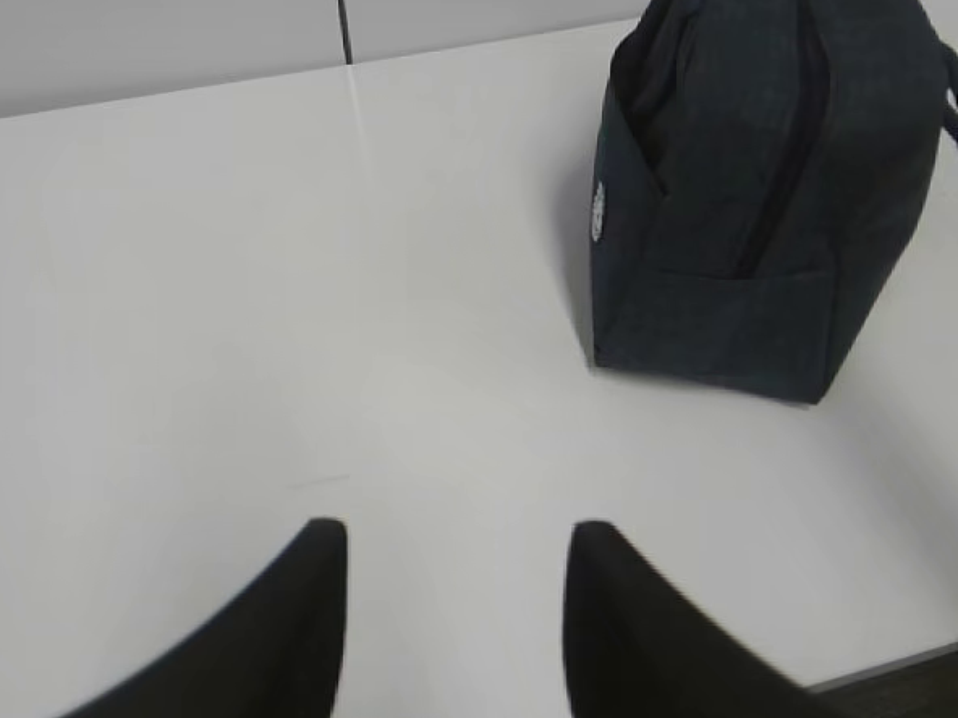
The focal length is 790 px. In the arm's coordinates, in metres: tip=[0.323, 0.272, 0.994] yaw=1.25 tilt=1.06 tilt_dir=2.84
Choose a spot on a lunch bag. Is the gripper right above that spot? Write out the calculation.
Lunch bag: pixel (756, 194)
Where the gripper would land: below the picture
Offset right in the picture ~ 0.137 m
Offset up in the picture ~ 0.232 m
Picture right, in the arm's axes = (cos(yaw), sin(yaw)) = (cos(1.25), sin(1.25)) = (0.315, 0.949)
Picture up, in the arm's axes = (-sin(yaw), cos(yaw)) = (-0.949, 0.315)
Move = offset right * picture right + offset up * picture up = 0.137 * (0.315, 0.949) + 0.232 * (-0.949, 0.315) = (-0.177, 0.203) m
Target = tip + move = (0.323, 0.272) + (-0.177, 0.203) = (0.146, 0.475) m
Length of the move = sqrt((-0.177)**2 + 0.203**2) = 0.269 m
Lined up (within 0.02 m)? 0.269 >= 0.02, so no
